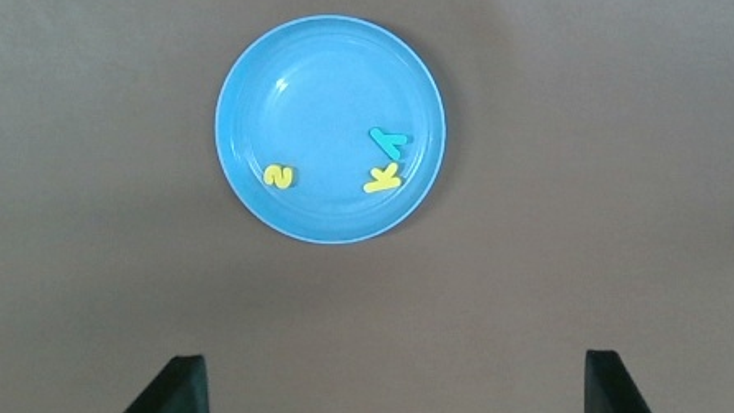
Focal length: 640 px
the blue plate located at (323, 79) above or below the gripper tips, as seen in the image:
above
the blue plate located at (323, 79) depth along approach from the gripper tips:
16 inches
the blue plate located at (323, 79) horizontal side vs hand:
left
